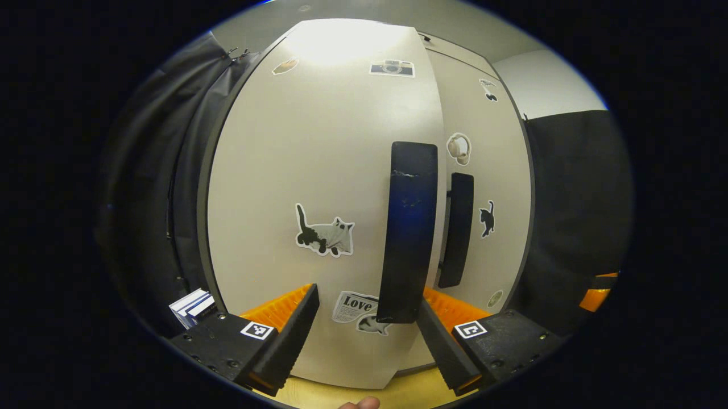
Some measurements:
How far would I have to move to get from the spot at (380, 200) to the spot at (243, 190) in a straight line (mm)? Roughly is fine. 130 mm
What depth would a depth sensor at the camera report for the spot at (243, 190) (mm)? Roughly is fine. 149 mm
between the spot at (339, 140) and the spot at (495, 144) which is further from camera the spot at (495, 144)
